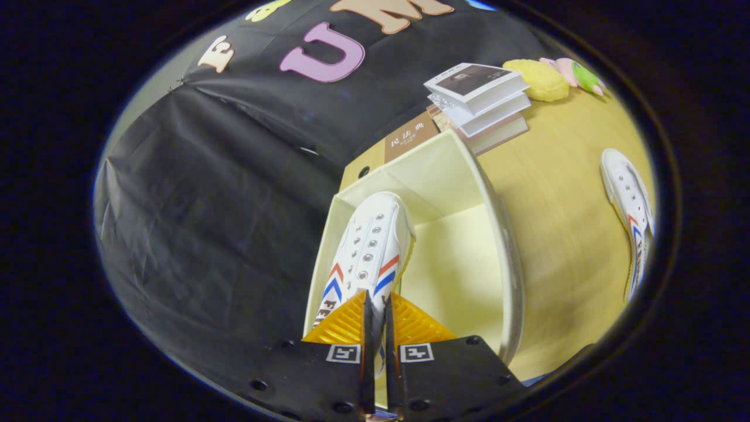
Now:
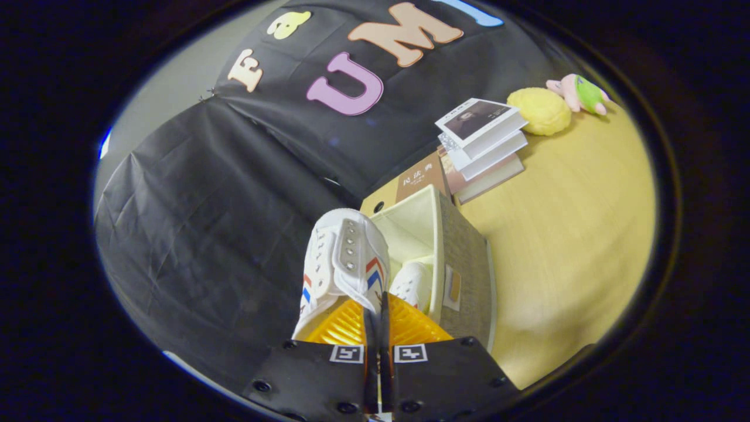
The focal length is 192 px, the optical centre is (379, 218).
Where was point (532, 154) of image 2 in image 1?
[535, 116]
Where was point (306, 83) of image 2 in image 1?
[279, 55]
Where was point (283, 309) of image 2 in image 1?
[273, 298]
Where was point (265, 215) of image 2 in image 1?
[240, 195]
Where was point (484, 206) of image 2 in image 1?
[491, 162]
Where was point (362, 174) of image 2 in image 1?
[343, 140]
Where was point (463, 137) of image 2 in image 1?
[462, 93]
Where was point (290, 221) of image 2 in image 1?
[268, 197]
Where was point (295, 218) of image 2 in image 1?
[273, 193]
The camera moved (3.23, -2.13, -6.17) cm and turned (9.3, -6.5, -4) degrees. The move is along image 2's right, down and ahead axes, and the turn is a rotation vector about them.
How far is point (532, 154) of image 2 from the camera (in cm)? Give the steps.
Match in image 1: (535, 116)
Lens distortion: too large to triangulate
Depth by eye ≈ 30.6 cm
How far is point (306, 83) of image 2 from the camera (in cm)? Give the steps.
Match in image 1: (279, 55)
Lens distortion: too large to triangulate
Depth by eye ≈ 68.8 cm
